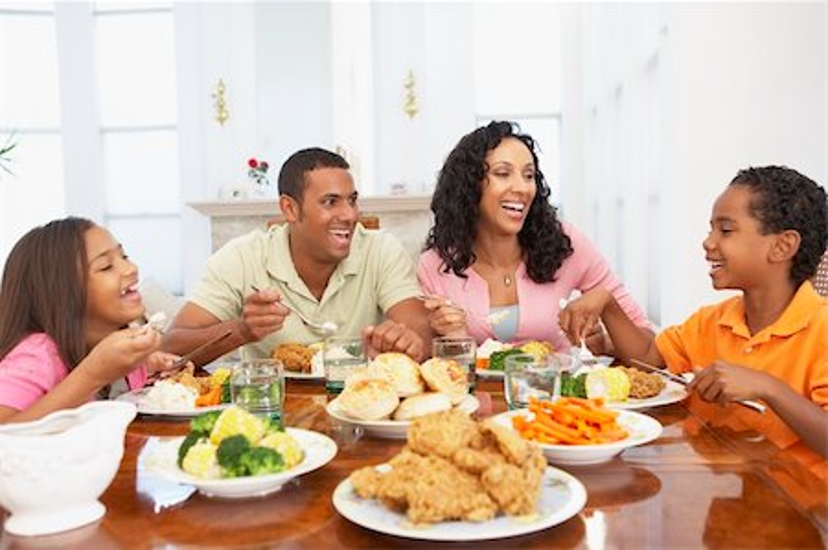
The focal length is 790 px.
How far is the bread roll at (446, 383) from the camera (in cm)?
129.5
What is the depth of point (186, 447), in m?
1.034
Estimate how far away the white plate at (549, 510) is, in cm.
83.4
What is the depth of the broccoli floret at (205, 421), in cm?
105.1
